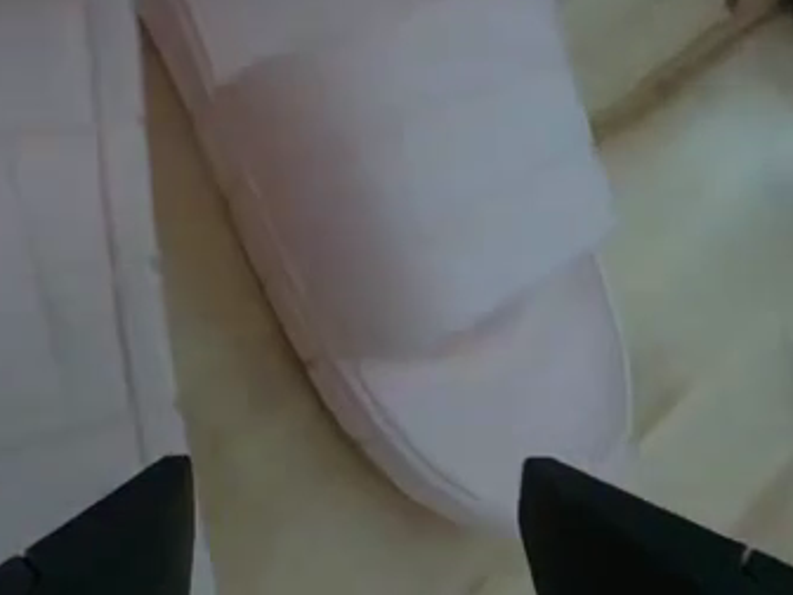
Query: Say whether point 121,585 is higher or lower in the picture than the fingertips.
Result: lower
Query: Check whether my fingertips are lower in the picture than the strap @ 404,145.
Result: yes
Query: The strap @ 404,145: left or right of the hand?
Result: right
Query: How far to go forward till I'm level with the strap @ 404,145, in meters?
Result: 0.083 m
